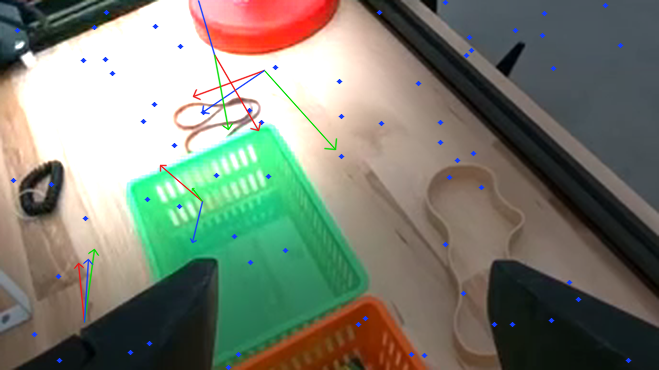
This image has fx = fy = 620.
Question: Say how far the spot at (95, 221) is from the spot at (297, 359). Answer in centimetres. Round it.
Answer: 22

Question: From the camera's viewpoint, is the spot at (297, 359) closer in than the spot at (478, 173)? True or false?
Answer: True

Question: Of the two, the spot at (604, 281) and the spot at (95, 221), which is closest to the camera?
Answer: spot at (604, 281)

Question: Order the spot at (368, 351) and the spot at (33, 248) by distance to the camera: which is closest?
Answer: spot at (368, 351)

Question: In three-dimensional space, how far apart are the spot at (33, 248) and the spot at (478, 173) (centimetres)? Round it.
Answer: 34

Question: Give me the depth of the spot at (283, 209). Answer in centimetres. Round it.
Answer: 46

